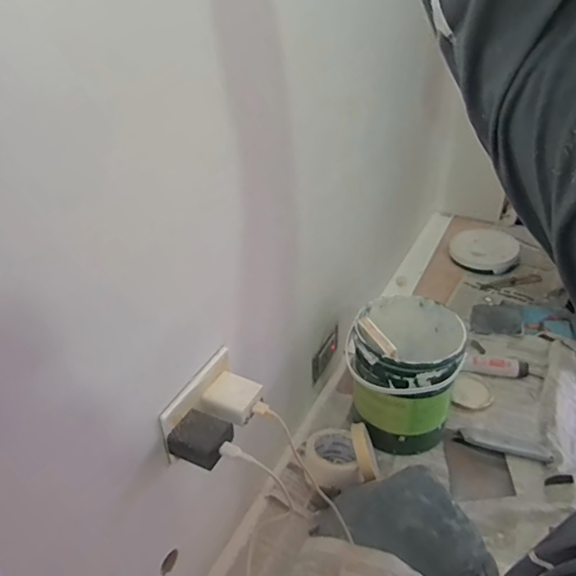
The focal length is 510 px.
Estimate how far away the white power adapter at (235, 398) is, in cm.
56.8
